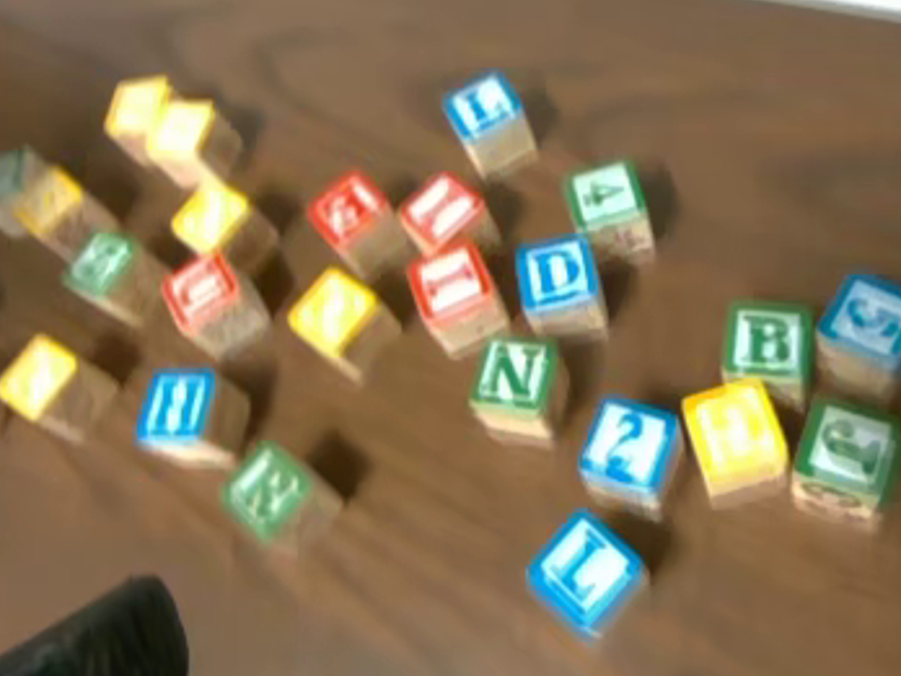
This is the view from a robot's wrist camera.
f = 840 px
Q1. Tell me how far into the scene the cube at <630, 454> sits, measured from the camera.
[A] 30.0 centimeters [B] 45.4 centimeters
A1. [A]

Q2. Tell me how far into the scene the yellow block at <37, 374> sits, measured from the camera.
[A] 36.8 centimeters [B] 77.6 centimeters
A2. [A]

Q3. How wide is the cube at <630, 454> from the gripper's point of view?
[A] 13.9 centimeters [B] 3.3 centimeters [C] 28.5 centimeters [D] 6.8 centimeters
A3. [B]

